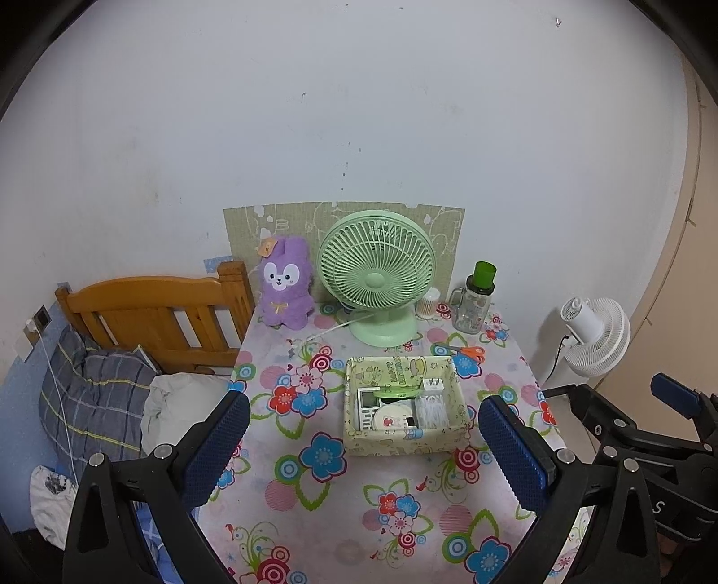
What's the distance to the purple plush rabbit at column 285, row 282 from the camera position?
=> About 62.6 centimeters from the camera.
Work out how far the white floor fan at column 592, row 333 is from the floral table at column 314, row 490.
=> Roughly 90.4 centimeters in a straight line.
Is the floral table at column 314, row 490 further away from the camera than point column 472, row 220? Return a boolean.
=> False
